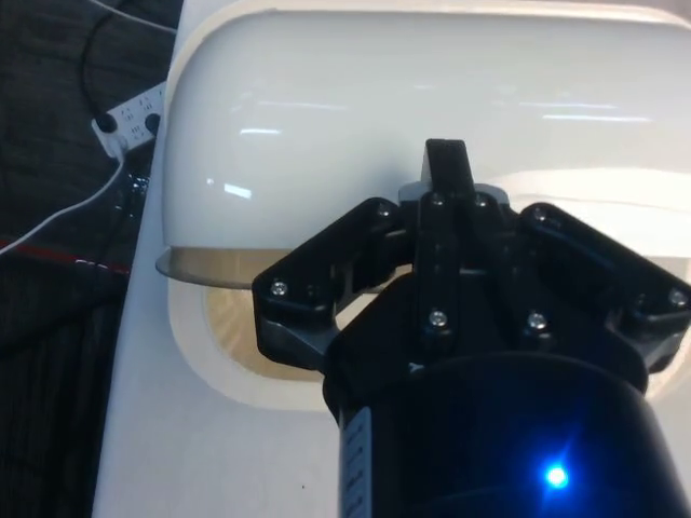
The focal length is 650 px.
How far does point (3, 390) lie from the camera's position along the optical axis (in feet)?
4.66

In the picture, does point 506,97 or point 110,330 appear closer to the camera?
point 506,97

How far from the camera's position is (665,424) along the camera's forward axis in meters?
0.57

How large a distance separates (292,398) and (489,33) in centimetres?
24.8

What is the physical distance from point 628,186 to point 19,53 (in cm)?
134.5

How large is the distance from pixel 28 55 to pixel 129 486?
41.15 inches

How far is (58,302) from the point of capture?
4.549ft

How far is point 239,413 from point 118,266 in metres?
0.89

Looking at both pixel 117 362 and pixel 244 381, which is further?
pixel 117 362

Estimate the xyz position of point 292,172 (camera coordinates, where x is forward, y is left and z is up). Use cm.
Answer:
(28.4, 2.4, 4.3)

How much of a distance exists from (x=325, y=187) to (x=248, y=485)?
393mm

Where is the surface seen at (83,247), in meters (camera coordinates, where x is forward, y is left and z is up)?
(1.369, 0.546, 0.047)

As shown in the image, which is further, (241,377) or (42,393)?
(42,393)

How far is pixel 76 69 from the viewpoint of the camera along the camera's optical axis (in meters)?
1.31

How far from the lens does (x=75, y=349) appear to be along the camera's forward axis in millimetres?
1394

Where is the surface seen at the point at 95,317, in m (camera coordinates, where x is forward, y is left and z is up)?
(1.382, 0.527, -0.099)

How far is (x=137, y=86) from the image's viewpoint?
131.8cm

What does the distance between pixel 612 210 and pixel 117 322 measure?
1.25 meters

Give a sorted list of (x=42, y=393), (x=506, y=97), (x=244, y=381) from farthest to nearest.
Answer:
1. (x=42, y=393)
2. (x=244, y=381)
3. (x=506, y=97)

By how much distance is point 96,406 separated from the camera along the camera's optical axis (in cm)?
140.4

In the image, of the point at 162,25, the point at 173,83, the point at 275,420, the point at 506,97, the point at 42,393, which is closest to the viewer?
the point at 506,97

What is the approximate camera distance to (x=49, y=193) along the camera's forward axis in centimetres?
135.1

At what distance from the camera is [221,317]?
46.2 cm
